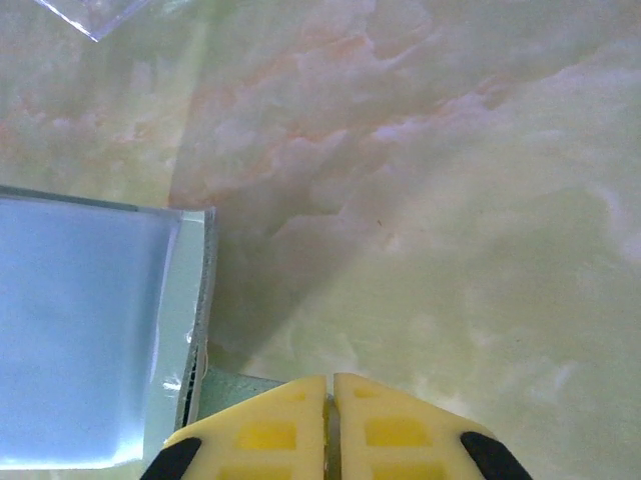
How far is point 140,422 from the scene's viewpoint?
12.8 centimetres

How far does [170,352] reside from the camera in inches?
4.83

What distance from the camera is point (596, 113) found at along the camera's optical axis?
0.103m

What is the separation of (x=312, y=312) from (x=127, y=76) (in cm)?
14.3

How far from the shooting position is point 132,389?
0.126 m

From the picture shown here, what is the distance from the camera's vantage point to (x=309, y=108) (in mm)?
139

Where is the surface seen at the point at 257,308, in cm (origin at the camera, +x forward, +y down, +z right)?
(14.3, 2.5, -2.4)

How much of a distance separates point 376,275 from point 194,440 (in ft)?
0.249

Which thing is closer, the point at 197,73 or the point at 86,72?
the point at 197,73

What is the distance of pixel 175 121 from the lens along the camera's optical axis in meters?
0.166

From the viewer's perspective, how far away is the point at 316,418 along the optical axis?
69mm

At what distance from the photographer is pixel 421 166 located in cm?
12.1

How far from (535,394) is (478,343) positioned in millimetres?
19

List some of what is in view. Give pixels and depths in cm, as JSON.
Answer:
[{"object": "holder", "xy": [80, 320], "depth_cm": 12.0}]

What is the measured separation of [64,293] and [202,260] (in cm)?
4.3

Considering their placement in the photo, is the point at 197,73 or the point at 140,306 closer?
the point at 140,306

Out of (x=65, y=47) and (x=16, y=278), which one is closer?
(x=16, y=278)

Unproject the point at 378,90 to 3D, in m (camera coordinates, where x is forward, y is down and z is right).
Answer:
(0.129, -0.050, 0.018)
